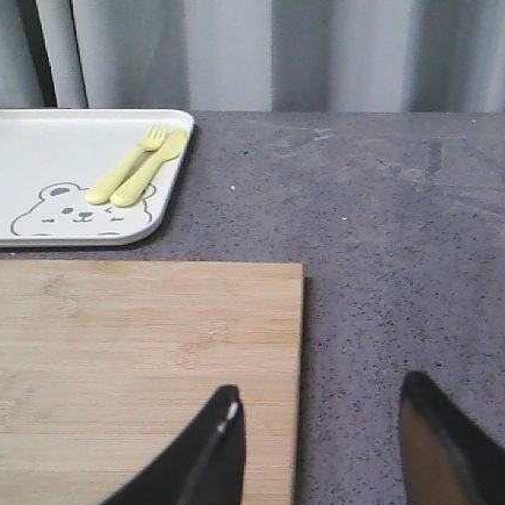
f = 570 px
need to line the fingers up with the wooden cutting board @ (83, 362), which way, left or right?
left
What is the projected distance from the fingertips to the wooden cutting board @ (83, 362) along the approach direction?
201 mm
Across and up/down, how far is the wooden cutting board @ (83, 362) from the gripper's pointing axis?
143 mm left; 103 mm down
